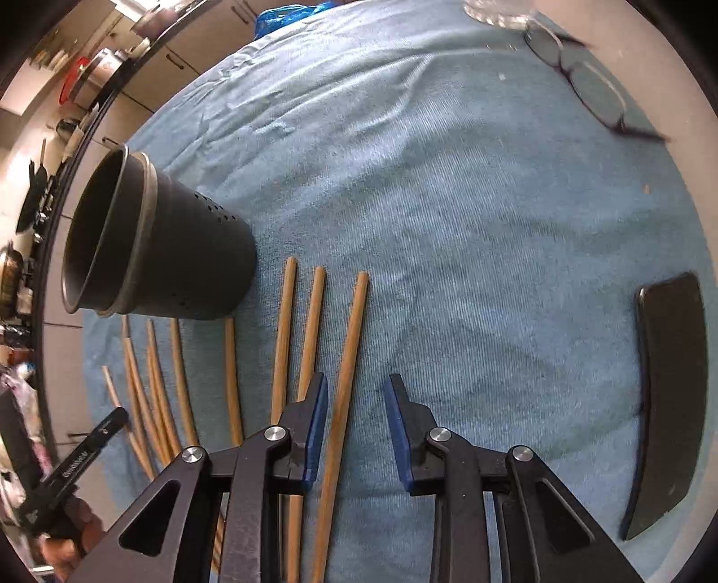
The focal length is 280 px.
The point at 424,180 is 0mm above the table.
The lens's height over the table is 128mm.
